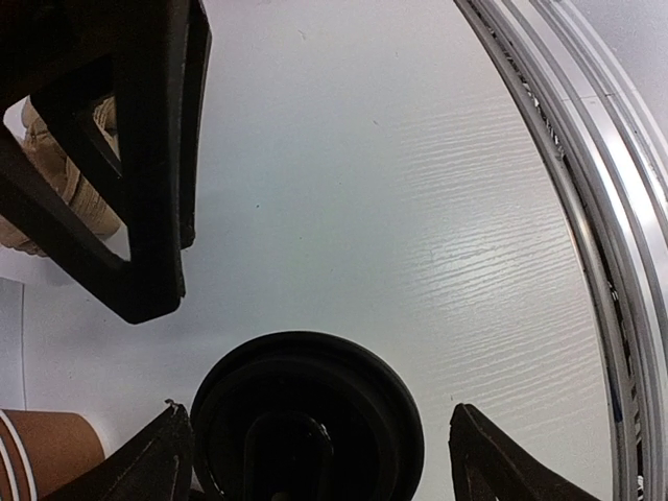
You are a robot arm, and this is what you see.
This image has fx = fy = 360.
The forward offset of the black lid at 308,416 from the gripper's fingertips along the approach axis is 0.9cm.
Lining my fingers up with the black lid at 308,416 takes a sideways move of 0.5cm left.
